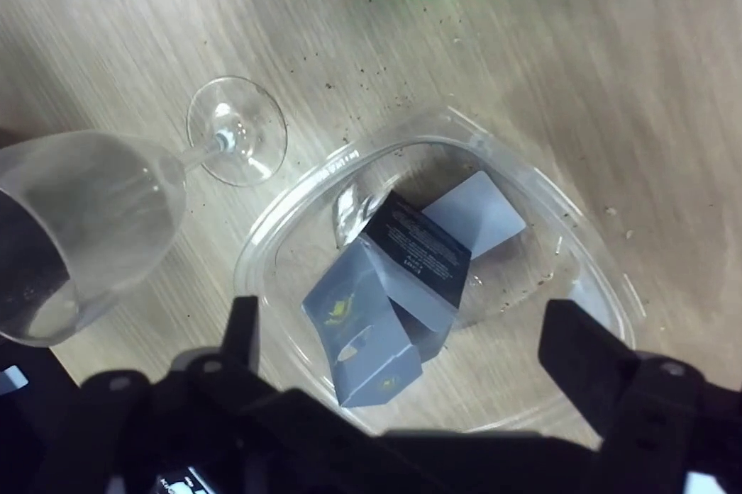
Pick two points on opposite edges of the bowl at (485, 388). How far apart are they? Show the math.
True span ≈ 26.2 cm
Opposite edges: (299, 181), (561, 417)
Span in pixels = √((561 - 299)² + (417 - 181)²) = 353 px
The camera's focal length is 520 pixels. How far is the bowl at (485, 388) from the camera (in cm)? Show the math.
Depth = focal length × true span / span in pixels = 520 × 26.2 / 353 = 38.6 cm
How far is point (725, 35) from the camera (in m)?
0.261
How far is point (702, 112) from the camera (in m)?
0.277
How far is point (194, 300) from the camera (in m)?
0.472
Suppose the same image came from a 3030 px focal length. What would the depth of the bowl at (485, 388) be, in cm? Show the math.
Depth = focal length × true span / span in pixels = 3030 × 26.2 / 353 = 224.9 cm
